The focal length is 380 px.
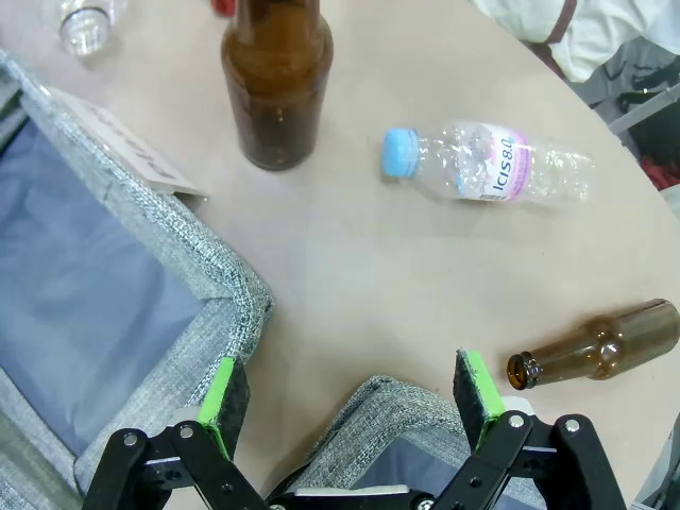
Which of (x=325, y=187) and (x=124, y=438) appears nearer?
(x=124, y=438)

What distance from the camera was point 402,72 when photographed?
0.953 ft

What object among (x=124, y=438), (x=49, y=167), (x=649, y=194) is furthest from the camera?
(x=649, y=194)

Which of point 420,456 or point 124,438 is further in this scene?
point 420,456

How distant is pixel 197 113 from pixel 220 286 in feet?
0.54

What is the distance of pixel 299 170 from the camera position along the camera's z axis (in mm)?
267

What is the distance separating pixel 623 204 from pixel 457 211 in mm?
200

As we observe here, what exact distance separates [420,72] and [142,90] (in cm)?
22.8

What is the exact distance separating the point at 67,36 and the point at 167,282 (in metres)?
0.27

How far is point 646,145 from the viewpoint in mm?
1282

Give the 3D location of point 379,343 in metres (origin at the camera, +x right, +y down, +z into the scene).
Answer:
(0.027, 0.054, 0.260)

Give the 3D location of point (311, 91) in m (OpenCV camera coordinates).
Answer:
(-0.014, -0.086, 0.179)

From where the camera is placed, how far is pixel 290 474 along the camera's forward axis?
0.24 metres

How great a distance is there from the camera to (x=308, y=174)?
0.27 meters

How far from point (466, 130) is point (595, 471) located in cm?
22.4

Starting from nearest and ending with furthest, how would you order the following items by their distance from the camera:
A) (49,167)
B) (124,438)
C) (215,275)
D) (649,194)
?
(124,438) → (215,275) → (49,167) → (649,194)

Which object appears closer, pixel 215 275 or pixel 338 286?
pixel 215 275

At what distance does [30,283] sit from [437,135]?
31.2 centimetres

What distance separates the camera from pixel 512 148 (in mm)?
231

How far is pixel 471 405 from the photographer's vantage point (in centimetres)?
11.4

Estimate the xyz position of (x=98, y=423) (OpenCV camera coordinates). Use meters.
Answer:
(-0.166, 0.109, 0.213)

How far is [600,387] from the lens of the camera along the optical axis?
28.4 cm

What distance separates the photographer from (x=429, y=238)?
0.28 metres
